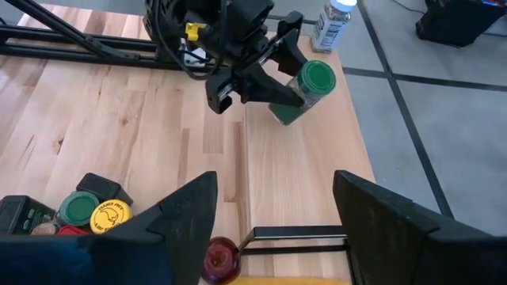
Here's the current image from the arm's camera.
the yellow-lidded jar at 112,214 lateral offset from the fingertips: Left 198 millimetres.
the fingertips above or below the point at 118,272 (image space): Above.
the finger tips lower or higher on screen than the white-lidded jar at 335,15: Lower.
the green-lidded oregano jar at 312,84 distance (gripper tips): 217 millimetres.
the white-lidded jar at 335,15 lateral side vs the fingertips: Right.
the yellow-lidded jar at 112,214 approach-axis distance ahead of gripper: 188 millimetres.
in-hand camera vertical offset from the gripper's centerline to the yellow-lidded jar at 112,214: Down 154 millimetres.
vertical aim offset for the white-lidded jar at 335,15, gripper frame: Up 106 millimetres.
